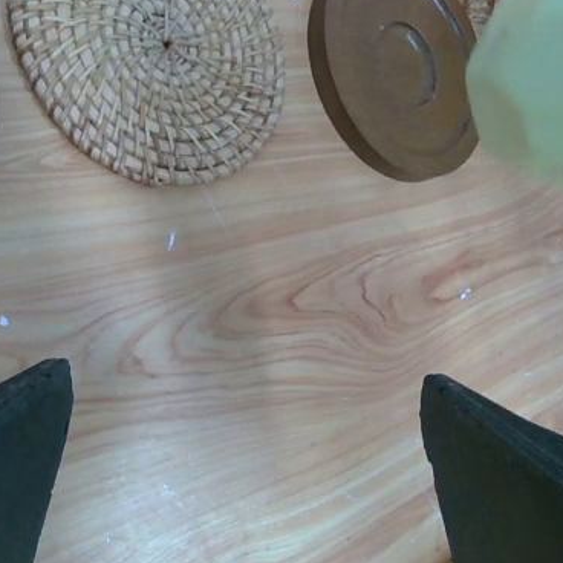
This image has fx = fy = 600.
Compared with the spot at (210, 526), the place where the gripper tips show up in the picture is higher.
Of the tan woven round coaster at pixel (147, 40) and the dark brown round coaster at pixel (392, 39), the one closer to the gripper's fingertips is the tan woven round coaster.
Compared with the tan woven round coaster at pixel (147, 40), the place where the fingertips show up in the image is lower.
